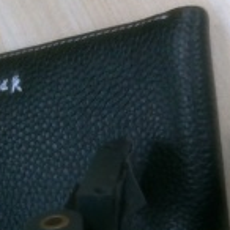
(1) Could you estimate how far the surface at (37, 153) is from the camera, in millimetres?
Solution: That's 136 mm.
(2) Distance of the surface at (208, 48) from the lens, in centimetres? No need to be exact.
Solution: About 12 cm from the camera.
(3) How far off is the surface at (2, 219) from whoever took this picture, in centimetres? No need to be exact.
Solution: Maybe 13 cm.
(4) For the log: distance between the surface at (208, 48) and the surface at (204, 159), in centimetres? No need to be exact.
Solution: Close to 4 cm.
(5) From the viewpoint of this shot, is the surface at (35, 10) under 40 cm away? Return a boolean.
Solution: True
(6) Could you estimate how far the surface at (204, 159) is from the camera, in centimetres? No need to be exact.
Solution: Somewhere near 11 cm.
